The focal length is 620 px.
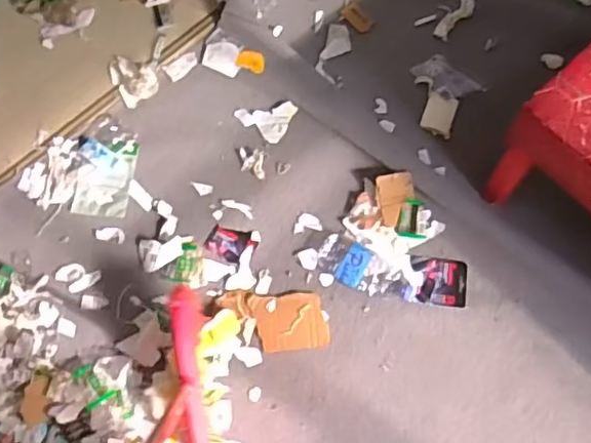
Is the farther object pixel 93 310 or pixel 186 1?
pixel 186 1

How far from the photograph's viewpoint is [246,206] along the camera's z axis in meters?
1.319

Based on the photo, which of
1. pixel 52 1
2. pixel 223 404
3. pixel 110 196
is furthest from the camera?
pixel 52 1

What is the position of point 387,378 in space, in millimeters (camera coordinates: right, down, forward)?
(179, 307, 1200)

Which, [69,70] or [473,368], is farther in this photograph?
[69,70]

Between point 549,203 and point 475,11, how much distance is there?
507 millimetres

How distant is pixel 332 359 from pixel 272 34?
29.54 inches

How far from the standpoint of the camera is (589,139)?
38.91 inches

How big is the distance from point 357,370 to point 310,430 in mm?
143

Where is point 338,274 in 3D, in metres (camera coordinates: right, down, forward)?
(0.087, 0.108, 1.260)

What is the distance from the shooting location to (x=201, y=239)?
1.290 metres

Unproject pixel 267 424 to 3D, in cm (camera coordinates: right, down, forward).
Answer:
(-5.3, 38.5, 117.9)

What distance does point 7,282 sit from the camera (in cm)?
125.2

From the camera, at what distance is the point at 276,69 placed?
141.9 cm

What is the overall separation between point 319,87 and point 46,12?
657 millimetres

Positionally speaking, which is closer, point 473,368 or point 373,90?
point 473,368

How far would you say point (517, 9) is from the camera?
1482 millimetres

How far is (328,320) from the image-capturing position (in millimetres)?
1233

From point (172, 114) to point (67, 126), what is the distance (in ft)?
0.754

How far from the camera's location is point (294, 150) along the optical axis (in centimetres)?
135.4

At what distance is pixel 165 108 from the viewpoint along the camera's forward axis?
1.382m

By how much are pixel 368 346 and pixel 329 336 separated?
0.079m

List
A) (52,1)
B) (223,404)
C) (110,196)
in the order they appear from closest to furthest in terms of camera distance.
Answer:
(223,404), (110,196), (52,1)
